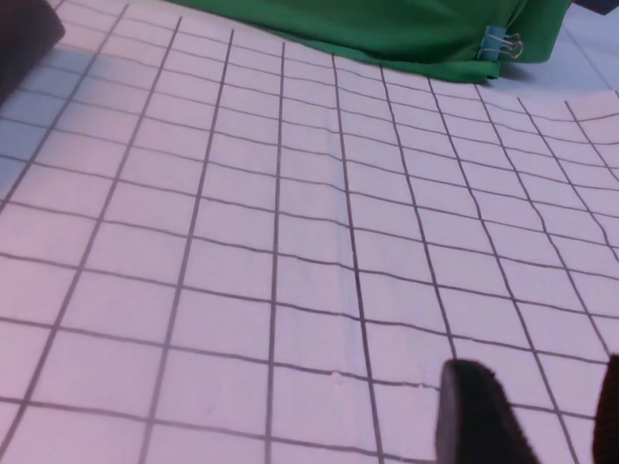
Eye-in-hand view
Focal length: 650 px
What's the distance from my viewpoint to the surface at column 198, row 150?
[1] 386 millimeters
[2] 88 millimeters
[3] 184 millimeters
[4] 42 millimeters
1
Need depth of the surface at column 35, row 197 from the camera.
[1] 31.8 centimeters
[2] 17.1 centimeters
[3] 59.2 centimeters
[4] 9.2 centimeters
1
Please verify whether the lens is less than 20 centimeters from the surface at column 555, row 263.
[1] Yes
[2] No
2
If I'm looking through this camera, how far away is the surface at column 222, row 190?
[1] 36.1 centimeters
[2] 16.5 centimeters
1
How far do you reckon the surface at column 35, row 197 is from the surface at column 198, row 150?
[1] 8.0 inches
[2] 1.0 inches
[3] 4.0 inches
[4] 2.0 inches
3
